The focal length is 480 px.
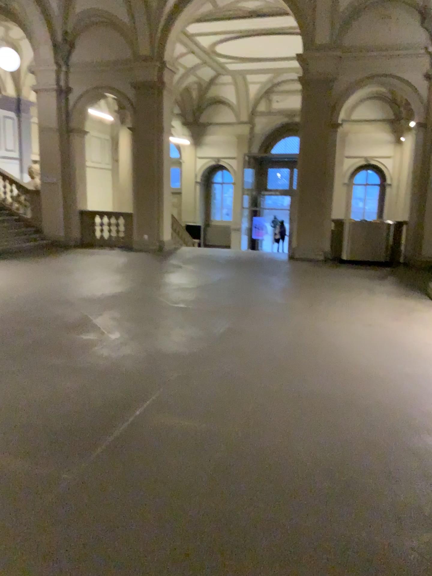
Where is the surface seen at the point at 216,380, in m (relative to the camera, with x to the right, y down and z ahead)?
(0.01, 0.83, 4.05)

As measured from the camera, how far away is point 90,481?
2582mm

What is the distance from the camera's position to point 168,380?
13.2 feet

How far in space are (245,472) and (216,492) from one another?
0.84 ft

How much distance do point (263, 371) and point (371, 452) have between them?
144 cm

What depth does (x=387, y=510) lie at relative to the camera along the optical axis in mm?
2414

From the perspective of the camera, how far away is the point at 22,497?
2.43m

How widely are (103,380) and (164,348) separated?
0.93m

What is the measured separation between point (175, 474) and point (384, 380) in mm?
2239

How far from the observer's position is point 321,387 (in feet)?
13.0

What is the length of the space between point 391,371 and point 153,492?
2673 mm

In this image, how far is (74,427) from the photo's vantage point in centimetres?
317

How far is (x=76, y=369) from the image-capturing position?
4191 millimetres

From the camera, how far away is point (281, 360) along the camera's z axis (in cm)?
455

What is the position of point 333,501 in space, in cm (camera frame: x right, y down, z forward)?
(61, 113, 247)

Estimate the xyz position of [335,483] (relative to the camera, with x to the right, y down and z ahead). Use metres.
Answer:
(0.66, 1.11, 2.63)

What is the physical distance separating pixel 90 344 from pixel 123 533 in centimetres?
281

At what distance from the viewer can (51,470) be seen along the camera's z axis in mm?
2678
